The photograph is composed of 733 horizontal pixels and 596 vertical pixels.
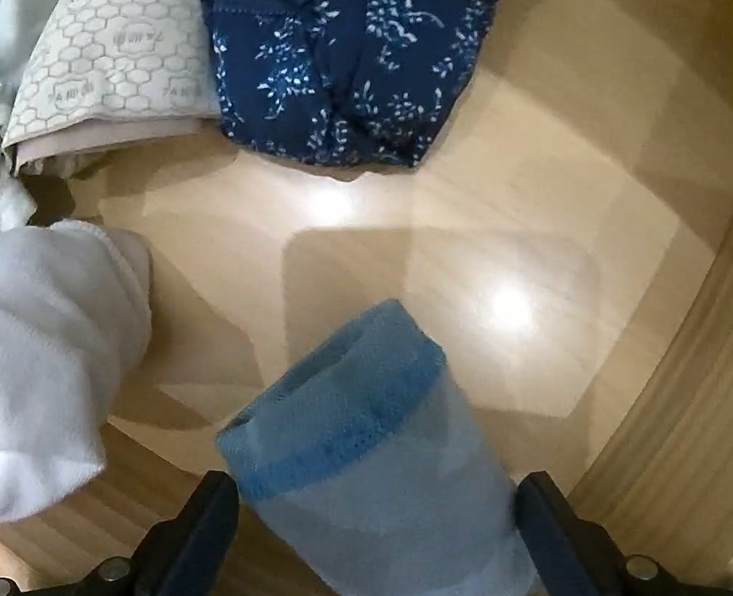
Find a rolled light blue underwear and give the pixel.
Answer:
(378, 490)

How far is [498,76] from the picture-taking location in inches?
5.98

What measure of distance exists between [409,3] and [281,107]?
0.05 meters

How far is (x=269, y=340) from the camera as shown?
17.4 centimetres

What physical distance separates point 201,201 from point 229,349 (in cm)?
6.1

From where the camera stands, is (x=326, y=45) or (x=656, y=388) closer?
(x=326, y=45)

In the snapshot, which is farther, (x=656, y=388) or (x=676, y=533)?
(x=656, y=388)

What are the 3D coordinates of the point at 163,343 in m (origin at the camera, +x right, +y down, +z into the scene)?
(-0.087, 0.018, 0.177)

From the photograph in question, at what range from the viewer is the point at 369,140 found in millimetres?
144

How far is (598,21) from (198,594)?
0.23m

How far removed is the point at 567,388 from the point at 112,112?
0.646 ft

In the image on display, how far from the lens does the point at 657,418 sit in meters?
0.15

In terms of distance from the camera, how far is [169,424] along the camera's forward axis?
7.28 inches

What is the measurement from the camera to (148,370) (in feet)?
0.59

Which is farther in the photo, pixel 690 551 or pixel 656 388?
pixel 656 388

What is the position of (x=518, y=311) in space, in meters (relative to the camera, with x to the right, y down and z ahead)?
(0.059, 0.004, 0.168)

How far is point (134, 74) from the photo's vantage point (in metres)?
0.11

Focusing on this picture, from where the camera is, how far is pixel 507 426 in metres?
0.18
